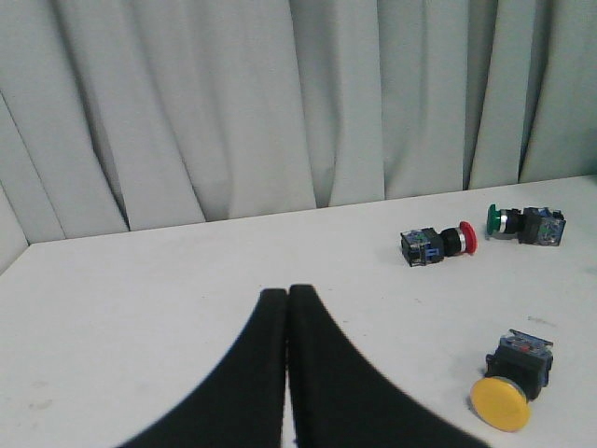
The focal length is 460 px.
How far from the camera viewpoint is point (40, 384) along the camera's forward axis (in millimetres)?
401

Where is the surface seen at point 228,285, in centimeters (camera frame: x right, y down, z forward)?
(-8.0, 9.2, 51.5)

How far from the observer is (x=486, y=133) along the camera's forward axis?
2.112 ft

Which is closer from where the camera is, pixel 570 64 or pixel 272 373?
pixel 272 373

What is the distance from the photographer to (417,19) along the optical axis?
22.54 inches

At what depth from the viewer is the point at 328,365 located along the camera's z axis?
0.257ft

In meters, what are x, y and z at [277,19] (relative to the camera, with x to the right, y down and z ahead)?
(-0.026, -0.222, 0.553)

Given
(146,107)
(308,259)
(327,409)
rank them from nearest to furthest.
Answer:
(327,409) < (308,259) < (146,107)

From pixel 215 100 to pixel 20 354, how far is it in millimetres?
357

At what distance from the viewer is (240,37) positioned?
0.561 meters

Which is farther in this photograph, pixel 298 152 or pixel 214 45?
pixel 298 152

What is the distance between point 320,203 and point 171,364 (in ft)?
1.154

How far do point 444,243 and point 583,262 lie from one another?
14.2 centimetres

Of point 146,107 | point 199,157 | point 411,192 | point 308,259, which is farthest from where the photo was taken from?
point 411,192

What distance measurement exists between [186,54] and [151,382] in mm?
382

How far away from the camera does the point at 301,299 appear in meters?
0.107

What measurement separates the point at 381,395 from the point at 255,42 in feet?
1.801

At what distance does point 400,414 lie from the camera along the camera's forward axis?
0.065 metres

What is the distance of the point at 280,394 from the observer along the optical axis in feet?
0.264

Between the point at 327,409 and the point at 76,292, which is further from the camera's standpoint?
the point at 76,292

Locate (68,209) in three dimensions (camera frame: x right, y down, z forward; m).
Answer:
(-0.325, 0.009, 0.649)

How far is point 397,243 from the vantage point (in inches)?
22.28

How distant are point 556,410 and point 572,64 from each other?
0.465 meters
